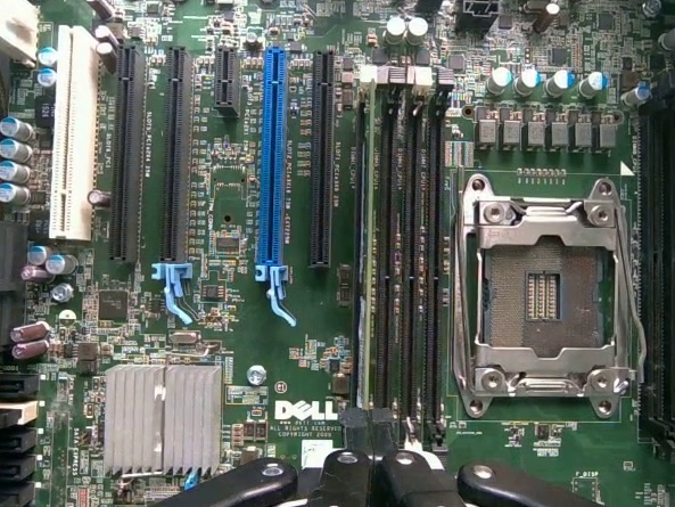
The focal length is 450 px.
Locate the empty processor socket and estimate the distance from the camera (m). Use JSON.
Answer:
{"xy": [548, 297], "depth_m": 0.191}

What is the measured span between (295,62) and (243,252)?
8.6 centimetres

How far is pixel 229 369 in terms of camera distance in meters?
0.191

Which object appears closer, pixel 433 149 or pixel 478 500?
pixel 478 500

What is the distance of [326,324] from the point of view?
7.58 inches

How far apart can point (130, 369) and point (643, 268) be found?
0.735 feet

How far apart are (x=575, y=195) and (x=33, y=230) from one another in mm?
234

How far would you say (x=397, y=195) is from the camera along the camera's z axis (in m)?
0.193

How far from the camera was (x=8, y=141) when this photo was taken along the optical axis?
0.609 feet

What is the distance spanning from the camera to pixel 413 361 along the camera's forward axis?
0.189m

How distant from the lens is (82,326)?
0.192 meters

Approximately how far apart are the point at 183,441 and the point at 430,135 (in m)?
0.165

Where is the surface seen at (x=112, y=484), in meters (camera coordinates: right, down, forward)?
(-0.095, 0.098, 0.190)

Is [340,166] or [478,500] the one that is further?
[340,166]

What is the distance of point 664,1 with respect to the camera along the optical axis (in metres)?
0.199

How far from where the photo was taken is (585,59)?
197 mm

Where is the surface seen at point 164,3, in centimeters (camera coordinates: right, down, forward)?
(-7.6, -11.0, 19.7)
